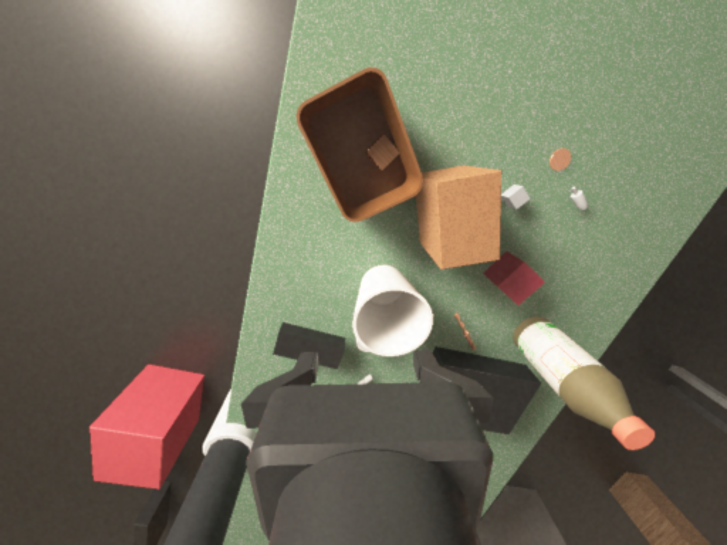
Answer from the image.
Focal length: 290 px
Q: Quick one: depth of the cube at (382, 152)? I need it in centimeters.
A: About 31.0 cm.
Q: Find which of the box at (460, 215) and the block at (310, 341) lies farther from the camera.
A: The block.
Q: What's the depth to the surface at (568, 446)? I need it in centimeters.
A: About 189.5 cm.
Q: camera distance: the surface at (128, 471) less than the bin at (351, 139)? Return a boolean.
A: False
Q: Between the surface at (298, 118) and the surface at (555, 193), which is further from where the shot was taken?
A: The surface at (555, 193).
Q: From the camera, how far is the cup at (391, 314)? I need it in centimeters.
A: About 39.0 cm.
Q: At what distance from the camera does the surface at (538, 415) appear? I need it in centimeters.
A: About 51.7 cm.
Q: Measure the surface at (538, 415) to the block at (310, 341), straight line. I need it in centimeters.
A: About 43.4 cm.
